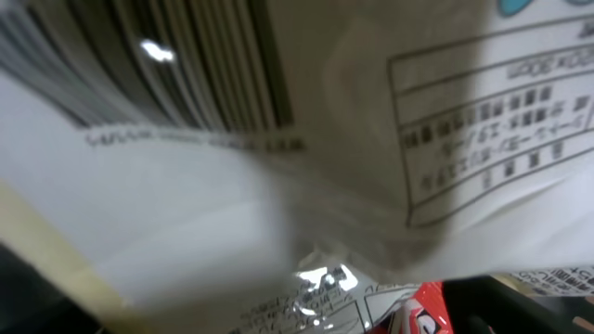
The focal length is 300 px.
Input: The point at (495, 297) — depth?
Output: 2.7 inches
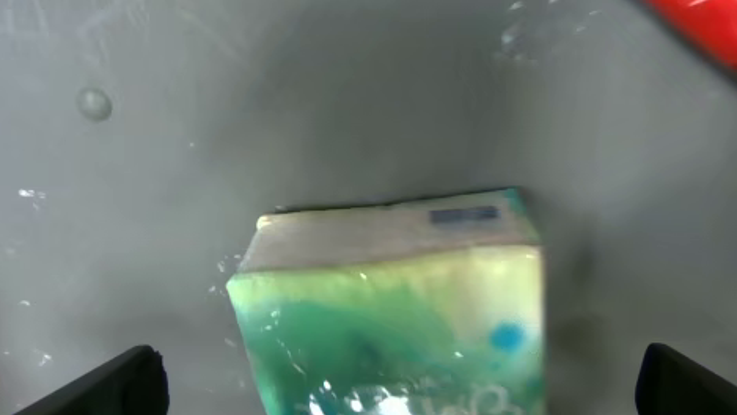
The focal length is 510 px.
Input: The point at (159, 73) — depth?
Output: 3.8 inches
